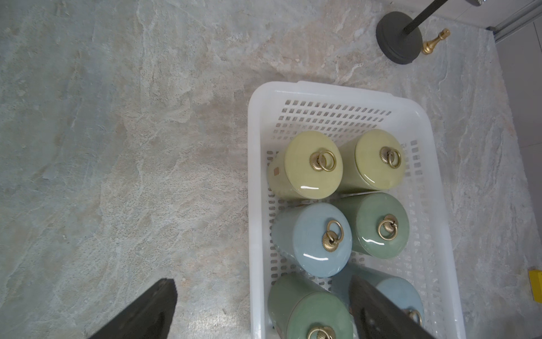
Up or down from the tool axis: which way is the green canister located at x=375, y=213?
down
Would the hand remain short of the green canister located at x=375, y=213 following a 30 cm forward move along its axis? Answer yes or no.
No
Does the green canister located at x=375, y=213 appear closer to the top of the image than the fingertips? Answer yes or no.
Yes
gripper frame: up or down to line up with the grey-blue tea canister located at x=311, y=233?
down
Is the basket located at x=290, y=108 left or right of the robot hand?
right
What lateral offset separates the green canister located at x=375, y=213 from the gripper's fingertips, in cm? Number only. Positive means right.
13.9
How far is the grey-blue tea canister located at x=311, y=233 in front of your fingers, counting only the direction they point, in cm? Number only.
10.0
